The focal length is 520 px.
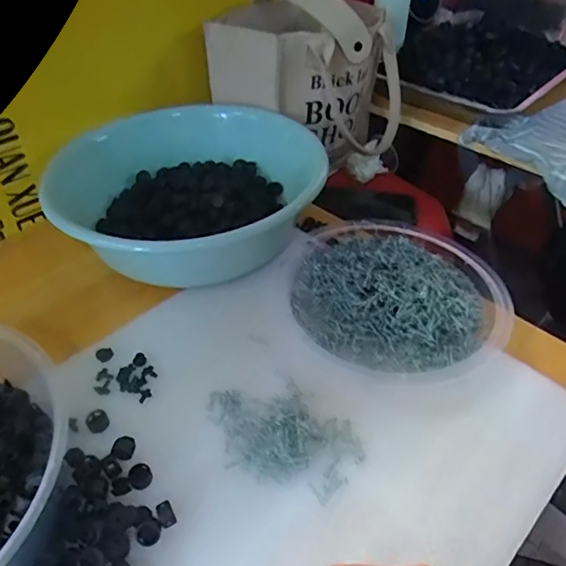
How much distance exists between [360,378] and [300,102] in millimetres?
398

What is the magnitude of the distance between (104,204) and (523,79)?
65.9 centimetres

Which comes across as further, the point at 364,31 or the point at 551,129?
the point at 551,129

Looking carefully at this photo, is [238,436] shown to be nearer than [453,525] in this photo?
No

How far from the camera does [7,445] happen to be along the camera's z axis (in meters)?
0.39

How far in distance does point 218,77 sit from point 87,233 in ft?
1.09

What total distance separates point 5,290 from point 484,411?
596 millimetres

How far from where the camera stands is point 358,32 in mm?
656

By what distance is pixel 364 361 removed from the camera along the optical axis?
0.48 meters

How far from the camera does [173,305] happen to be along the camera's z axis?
540mm

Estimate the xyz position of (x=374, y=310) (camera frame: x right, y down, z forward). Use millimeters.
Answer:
(91, 28, 514)

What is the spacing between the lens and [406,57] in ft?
2.73

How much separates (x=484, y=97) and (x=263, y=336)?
1.581 ft

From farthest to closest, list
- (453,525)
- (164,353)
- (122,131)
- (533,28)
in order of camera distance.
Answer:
1. (533,28)
2. (122,131)
3. (164,353)
4. (453,525)

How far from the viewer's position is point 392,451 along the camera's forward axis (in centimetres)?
43.3

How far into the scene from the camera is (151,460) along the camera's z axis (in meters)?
0.42

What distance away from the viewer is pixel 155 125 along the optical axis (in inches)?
25.40

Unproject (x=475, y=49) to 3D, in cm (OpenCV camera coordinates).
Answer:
(29.8, -36.1, 79.8)

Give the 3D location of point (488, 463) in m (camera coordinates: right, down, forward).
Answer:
(0.170, 0.150, 0.428)

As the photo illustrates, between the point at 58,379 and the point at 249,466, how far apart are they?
0.20m

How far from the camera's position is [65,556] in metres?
0.36

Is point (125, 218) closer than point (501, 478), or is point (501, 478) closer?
point (501, 478)

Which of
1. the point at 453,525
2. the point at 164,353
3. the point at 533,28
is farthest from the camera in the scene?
the point at 533,28
